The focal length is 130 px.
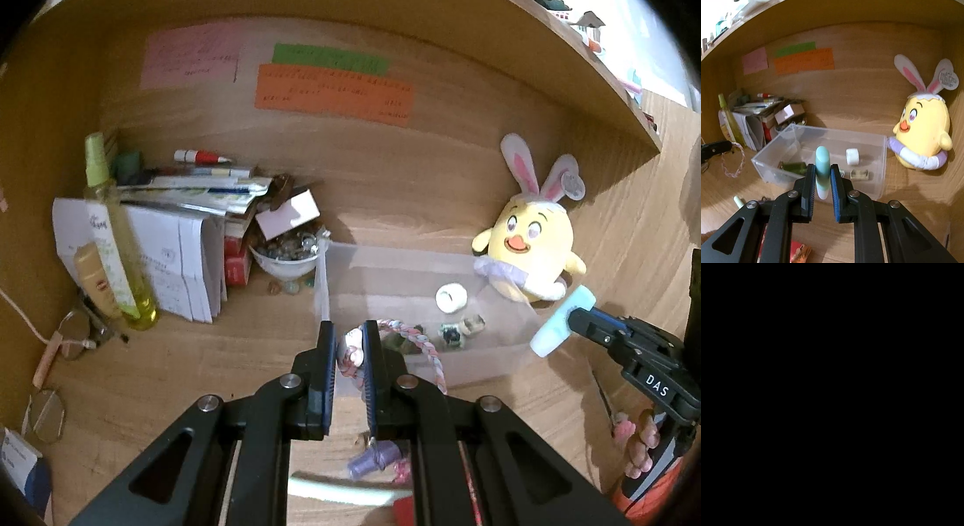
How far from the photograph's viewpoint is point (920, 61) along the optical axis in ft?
0.85

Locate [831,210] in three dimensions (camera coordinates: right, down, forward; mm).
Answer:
(0, 149, 218)

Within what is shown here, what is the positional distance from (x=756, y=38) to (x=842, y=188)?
16.55 inches

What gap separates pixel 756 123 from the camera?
1.207 feet

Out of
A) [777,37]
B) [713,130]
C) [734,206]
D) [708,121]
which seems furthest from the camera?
[713,130]

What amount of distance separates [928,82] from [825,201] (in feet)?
1.29

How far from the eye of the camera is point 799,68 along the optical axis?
1.232 feet

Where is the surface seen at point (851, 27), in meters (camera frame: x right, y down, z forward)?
(0.058, -0.279, 0.271)

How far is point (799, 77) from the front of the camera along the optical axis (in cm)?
39.1

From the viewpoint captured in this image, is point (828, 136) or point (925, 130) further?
point (828, 136)

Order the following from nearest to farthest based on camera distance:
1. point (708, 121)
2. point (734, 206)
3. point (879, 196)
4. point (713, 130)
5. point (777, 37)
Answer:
point (879, 196)
point (734, 206)
point (777, 37)
point (708, 121)
point (713, 130)

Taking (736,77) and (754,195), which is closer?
(754,195)

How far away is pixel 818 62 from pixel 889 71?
0.20 metres

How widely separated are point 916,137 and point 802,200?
0.24m

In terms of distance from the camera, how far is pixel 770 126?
0.40m

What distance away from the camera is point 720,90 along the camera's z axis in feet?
1.30

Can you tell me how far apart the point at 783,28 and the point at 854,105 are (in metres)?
0.30

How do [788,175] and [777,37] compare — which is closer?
[788,175]

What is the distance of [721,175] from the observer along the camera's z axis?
28.9cm

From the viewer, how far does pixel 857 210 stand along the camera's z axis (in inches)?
2.55

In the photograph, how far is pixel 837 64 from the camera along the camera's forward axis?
1.121ft

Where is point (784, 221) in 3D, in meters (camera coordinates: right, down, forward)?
(-0.022, 0.042, 0.049)

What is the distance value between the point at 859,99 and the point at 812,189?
33.8 cm
